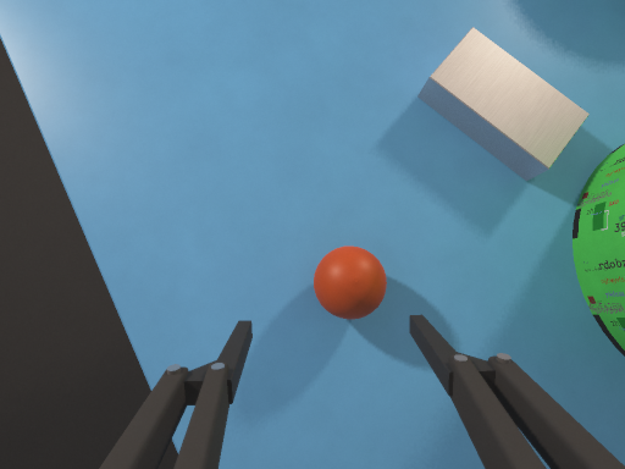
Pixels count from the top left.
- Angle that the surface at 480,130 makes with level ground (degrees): 90
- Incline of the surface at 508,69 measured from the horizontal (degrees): 0
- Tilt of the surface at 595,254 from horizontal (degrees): 90
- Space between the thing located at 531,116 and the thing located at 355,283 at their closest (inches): 6.0
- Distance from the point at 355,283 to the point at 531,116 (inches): 8.5
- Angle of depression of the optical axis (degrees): 79
